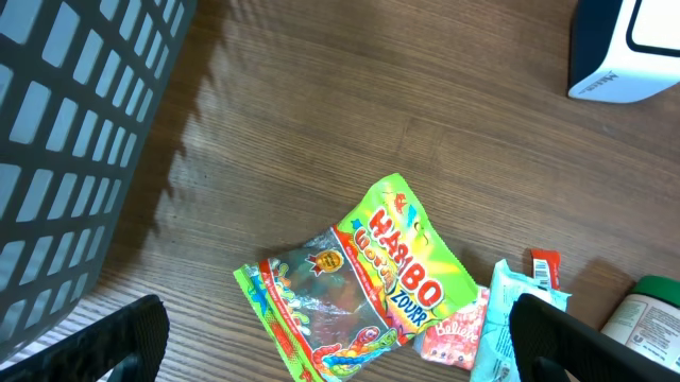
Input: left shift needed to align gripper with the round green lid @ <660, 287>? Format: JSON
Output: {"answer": false}
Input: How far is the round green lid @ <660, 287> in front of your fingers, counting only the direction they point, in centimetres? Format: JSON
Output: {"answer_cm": 17.7}
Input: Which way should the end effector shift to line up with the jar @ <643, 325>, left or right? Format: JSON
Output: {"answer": "right"}
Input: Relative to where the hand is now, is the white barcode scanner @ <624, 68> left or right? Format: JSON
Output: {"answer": "right"}
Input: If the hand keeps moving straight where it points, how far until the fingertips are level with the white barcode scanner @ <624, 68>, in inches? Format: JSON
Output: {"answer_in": 10.2}
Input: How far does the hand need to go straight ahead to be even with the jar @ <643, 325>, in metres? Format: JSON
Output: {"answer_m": 0.156}
